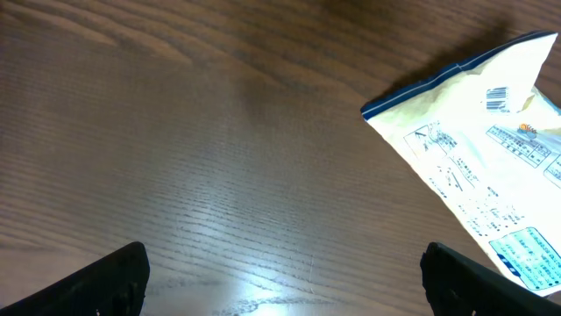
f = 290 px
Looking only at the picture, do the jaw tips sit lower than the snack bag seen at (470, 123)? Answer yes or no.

Yes

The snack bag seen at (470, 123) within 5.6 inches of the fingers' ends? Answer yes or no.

No

